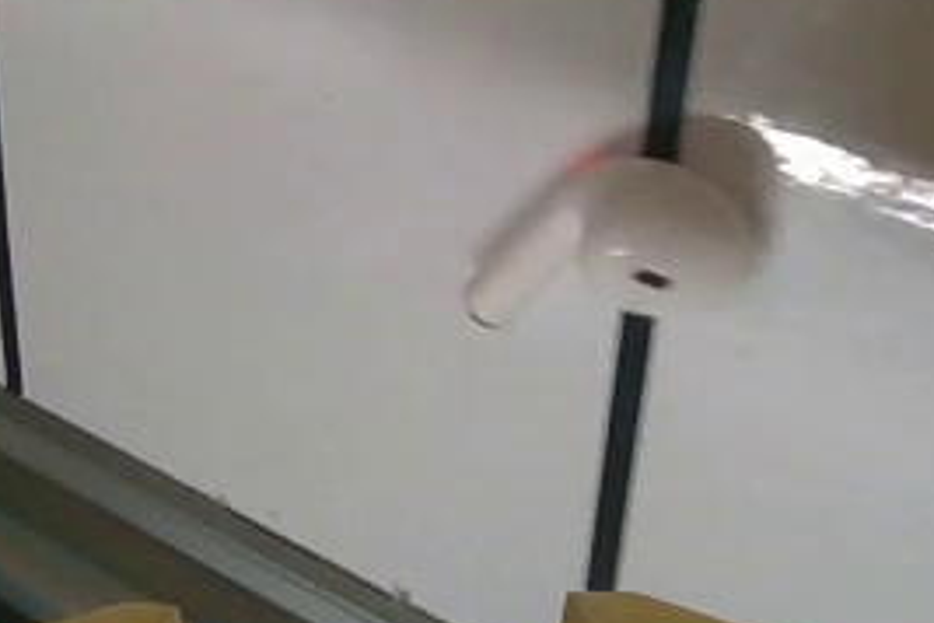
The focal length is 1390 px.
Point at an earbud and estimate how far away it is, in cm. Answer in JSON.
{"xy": [659, 239], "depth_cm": 13.4}
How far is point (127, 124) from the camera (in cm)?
17.8
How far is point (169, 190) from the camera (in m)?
0.178
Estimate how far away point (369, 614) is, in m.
0.189
